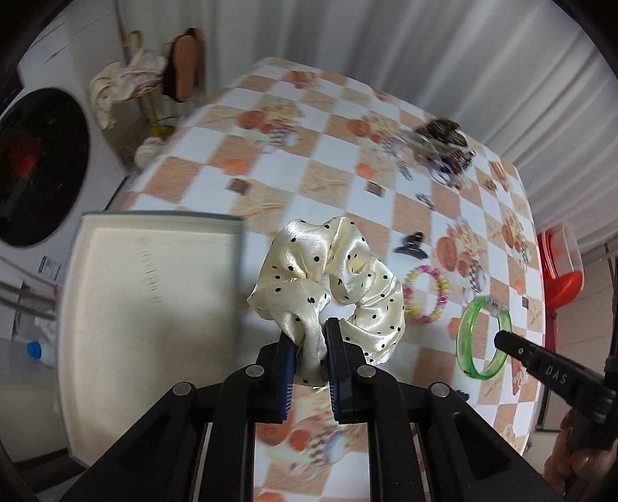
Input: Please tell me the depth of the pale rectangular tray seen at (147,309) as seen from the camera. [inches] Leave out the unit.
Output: 7.7
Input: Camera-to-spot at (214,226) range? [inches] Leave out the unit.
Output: 8.9
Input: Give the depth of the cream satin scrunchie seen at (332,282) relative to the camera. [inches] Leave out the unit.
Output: 4.8
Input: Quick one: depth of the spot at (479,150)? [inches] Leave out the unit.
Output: 17.1
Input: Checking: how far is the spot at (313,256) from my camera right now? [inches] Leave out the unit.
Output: 4.6
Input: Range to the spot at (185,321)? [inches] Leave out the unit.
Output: 8.0
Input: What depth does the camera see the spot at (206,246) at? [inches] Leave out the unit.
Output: 9.1
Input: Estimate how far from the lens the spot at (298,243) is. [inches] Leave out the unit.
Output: 4.6
